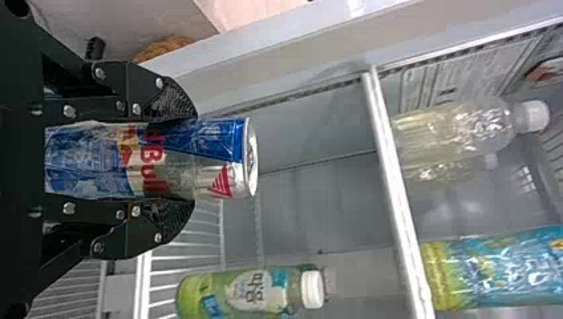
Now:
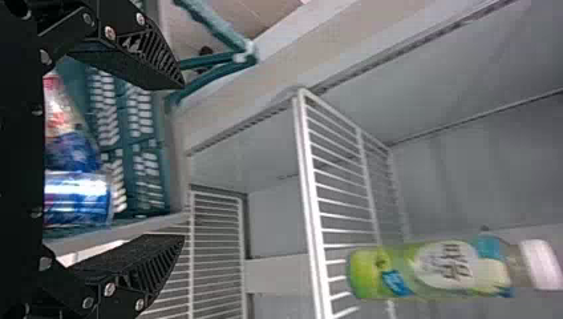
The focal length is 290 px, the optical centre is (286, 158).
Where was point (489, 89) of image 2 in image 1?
[326, 142]
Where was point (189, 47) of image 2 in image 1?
[75, 34]
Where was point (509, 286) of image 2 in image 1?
[287, 307]
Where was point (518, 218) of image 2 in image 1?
[342, 245]
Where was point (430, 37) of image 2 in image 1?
[267, 102]
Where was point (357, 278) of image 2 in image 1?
[183, 302]
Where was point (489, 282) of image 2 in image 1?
[275, 305]
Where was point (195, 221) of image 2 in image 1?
hidden
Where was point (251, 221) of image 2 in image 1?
hidden
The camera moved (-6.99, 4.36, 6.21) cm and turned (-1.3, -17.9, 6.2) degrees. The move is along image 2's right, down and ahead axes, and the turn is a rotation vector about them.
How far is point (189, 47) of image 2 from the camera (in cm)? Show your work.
In image 1: (75, 34)
Lens distortion: small
With the camera's turn undone = (75, 34) rotated by (1.3, 17.9, -6.2) degrees = (180, 62)
Disparity in y = 62 - 47 = 15 px
Pixels from centre = 62 - 158 = -96 px
Depth = (focal length * move down - pixels from centre * move ahead) / disparity = (290 * 4.36 - (-96) * 6.21) / 15 = (1264.4 - (-596.16)) / 15 = 1860.56 / 15 = 124.0 cm
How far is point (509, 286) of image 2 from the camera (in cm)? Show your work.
In image 1: (287, 307)
Lens distortion: small
With the camera's turn undone = (287, 307) rotated by (1.3, 17.9, -6.2) degrees = (397, 301)
Disparity in x = 397 - 509 = -112 px
Pixels from centre = 397 - 286 = 111 px
Depth = (focal length * move right - pixels from centre * move ahead) / disparity = (290 * (-6.99) - 111 * 6.21) / (-112) = (-2027.1 - 689.31) / (-112) = -2716.41 / (-112) = 24.3 cm
